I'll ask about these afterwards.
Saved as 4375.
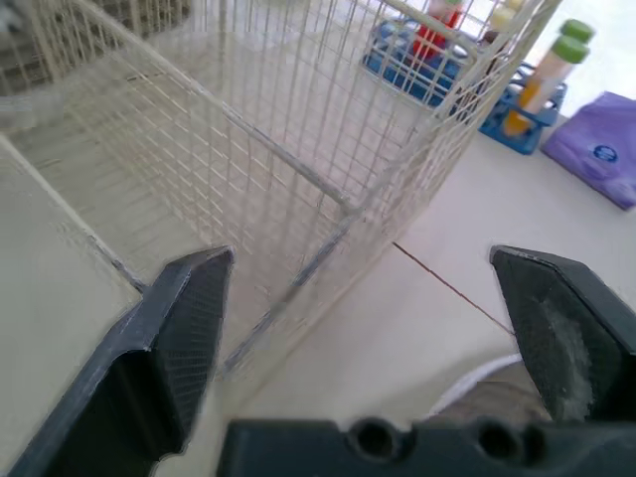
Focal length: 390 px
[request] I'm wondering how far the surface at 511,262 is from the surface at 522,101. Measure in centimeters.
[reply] Around 39.9 cm.
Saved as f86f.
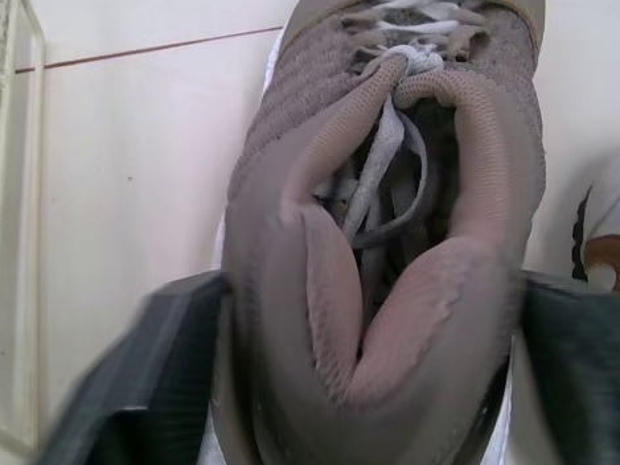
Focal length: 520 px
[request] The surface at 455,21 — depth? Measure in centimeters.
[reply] Around 12.9 cm.
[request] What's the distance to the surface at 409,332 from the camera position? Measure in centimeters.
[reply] Around 7.3 cm.
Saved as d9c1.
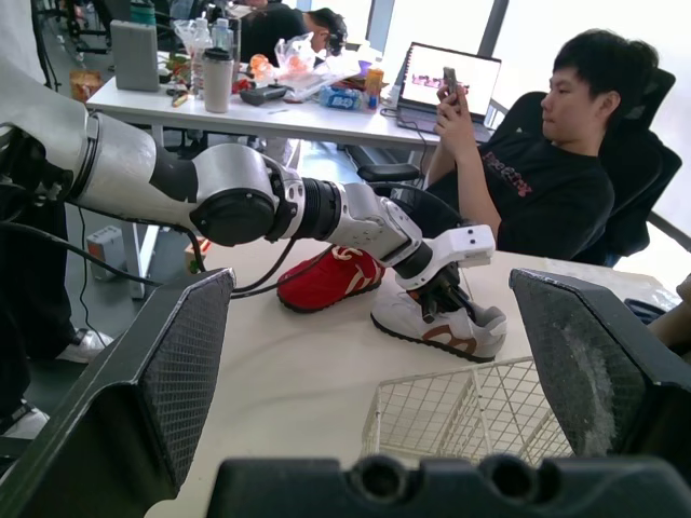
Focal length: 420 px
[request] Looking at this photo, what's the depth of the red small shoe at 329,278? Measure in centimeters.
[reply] Around 53.1 cm.
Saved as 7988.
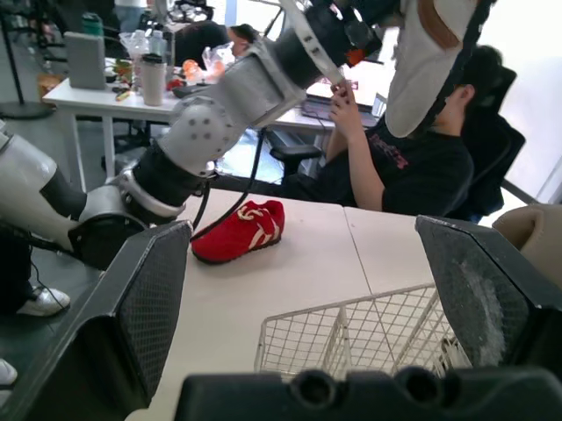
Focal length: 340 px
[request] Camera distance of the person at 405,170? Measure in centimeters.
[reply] Around 94.2 cm.
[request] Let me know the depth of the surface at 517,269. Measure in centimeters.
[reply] Around 6.5 cm.
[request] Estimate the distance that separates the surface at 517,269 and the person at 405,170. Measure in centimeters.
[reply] Around 93.2 cm.
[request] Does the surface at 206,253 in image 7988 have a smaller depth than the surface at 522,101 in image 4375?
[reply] No.
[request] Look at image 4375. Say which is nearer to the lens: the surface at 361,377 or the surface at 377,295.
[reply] The surface at 361,377.
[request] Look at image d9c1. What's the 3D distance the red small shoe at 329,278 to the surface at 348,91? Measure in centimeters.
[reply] Around 99.1 cm.
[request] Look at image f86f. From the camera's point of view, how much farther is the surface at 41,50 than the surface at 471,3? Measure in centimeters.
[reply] Around 9.3 cm.
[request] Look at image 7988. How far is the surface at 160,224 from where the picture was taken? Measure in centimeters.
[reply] Around 32.5 cm.
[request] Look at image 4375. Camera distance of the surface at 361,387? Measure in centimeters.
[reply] Around 24.4 cm.
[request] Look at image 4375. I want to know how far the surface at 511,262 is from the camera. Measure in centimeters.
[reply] Around 9.2 cm.
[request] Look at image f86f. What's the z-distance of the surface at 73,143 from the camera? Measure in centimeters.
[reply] Around 20.4 cm.
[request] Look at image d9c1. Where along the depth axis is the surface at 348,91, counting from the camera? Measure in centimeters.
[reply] Around 134.8 cm.
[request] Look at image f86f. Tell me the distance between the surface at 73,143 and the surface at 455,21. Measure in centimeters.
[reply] Around 15.0 cm.
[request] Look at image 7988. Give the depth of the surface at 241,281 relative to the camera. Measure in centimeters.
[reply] Around 49.4 cm.
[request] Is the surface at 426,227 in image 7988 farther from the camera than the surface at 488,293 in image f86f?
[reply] Yes.
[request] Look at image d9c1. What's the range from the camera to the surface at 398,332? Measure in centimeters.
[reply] Around 51.0 cm.
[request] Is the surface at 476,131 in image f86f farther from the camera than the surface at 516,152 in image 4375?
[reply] No.
